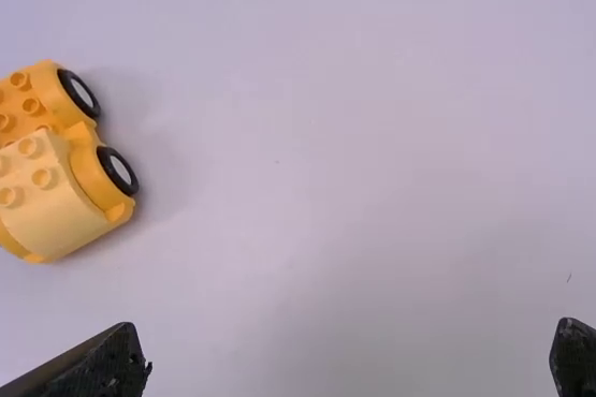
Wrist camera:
Approach-axis distance from fingertips to the lighter yellow block at pixel (48, 197), please. Reply in plain English.
=> About 3.5 inches, forward only.
left/right distance from the fingertips to the lighter yellow block at pixel (48, 197)
Reply in plain English.
=> For the lighter yellow block at pixel (48, 197): 5.0 inches to the left.
